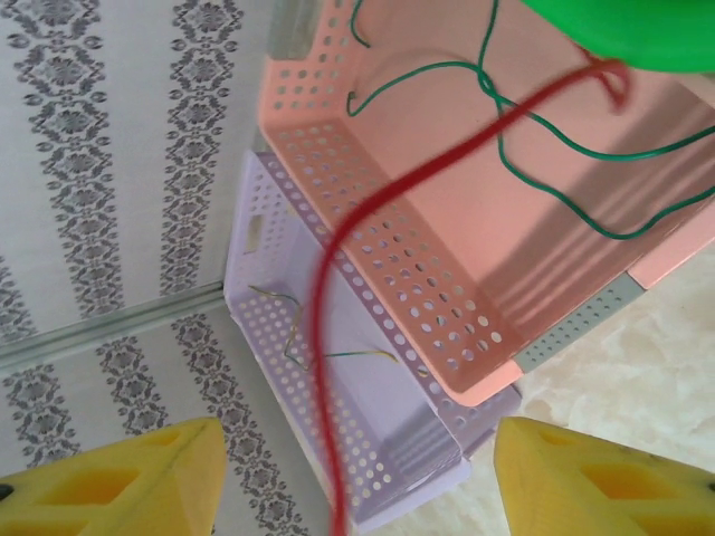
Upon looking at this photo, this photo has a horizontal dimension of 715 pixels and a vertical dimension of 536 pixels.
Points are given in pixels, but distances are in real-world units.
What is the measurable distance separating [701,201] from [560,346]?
0.332ft

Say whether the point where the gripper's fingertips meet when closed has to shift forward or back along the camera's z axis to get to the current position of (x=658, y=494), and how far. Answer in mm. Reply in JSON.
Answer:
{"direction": "back", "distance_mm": 30}

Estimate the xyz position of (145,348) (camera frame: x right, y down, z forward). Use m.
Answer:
(-0.395, 0.142, 0.814)

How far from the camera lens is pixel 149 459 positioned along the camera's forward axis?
0.236ft

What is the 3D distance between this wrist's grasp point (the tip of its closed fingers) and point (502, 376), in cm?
17.2

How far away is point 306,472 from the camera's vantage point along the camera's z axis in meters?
0.806

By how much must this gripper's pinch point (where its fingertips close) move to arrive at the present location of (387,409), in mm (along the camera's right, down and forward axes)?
(33, 122, 412)

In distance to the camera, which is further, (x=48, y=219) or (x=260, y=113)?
(x=48, y=219)

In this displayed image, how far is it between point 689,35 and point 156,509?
0.181m

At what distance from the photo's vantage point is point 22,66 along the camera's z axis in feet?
1.260

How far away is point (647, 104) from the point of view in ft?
0.728

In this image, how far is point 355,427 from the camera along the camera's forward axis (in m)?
0.534

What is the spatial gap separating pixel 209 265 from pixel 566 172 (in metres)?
0.703

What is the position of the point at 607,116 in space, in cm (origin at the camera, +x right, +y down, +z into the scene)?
(13.7, -8.6, 23.8)

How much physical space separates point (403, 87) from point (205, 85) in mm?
265

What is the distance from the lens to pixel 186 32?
0.434 m

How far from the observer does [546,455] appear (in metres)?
0.072

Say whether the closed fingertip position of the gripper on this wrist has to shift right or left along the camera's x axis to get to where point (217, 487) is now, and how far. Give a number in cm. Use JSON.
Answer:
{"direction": "left", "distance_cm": 3.0}

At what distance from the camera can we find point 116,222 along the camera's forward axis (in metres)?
0.608

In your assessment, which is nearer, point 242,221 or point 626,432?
point 626,432

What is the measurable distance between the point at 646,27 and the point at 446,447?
1.287 feet

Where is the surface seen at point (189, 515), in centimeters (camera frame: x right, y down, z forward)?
(-3.0, 4.3, 7.7)

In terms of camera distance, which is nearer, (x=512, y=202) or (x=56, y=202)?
(x=512, y=202)

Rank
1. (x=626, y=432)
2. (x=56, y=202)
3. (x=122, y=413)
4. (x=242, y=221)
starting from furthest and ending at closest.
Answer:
1. (x=122, y=413)
2. (x=56, y=202)
3. (x=242, y=221)
4. (x=626, y=432)

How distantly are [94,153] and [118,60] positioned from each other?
4.82 inches

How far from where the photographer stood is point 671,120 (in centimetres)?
21.6

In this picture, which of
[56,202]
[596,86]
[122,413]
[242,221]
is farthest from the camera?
[122,413]
